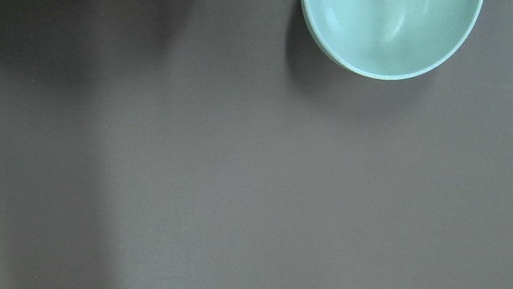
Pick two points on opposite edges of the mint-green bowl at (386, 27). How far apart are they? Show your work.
Actual span ~ 12.4 cm
Opposite edges: (308, 27), (472, 27)
Span in pixels = 472 - 308 = 164 px
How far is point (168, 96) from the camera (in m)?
0.345
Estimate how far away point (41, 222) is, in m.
0.351
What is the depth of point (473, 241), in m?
0.398
